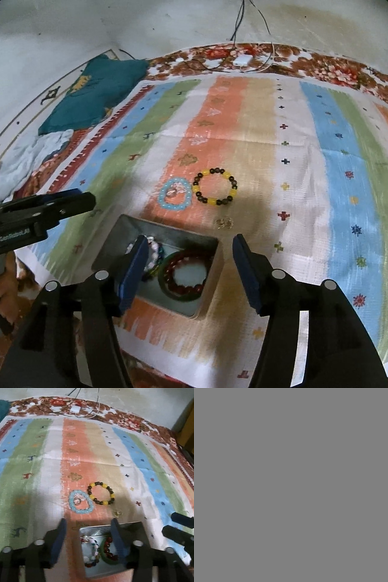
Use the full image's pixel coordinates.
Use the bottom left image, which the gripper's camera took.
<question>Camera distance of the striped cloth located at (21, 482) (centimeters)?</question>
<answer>Looks like 25.8 cm.</answer>
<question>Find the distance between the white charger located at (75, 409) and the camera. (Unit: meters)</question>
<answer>It's about 0.719 m away.</answer>
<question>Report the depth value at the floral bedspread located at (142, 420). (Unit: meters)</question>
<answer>The depth is 0.954 m.</answer>
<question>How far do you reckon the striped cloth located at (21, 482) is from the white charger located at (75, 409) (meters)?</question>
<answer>Around 0.732 m, point to point.</answer>
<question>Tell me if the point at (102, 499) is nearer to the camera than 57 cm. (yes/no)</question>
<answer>Yes</answer>
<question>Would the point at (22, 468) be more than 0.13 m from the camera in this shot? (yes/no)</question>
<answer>Yes</answer>
